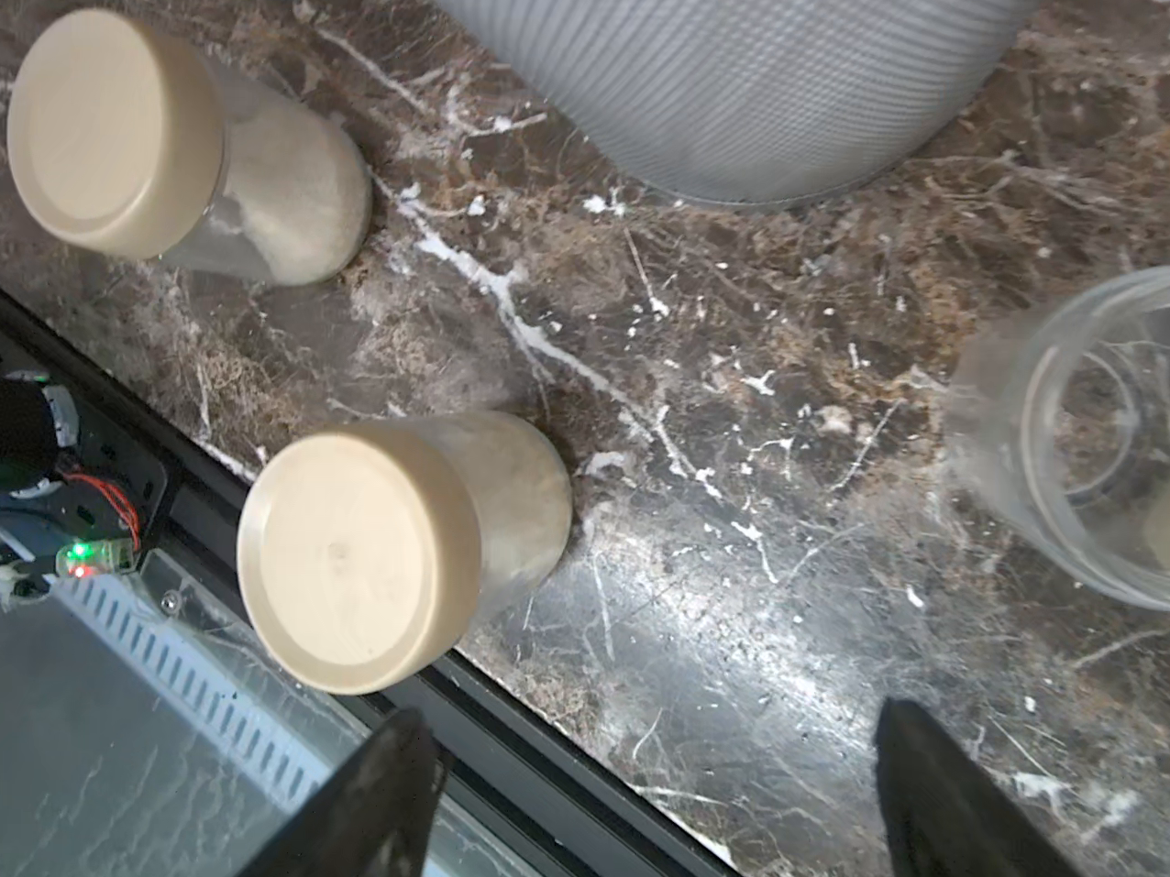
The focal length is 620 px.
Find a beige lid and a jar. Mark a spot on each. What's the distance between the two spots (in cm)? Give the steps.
Beige lid: at (116, 118), depth ≈ 22.1 cm
Jar: at (165, 159), depth ≈ 21.9 cm
Difference across the image ≈ 2.4 cm
Depth difference = 22.1 − 21.9 = 0.2 cm
Total distance = √(difference across the image² + depth difference²) = √(2.4² + 0.2²) = 2.4 cm
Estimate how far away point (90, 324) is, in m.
0.378
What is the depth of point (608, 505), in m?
0.294
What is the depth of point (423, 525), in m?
0.191
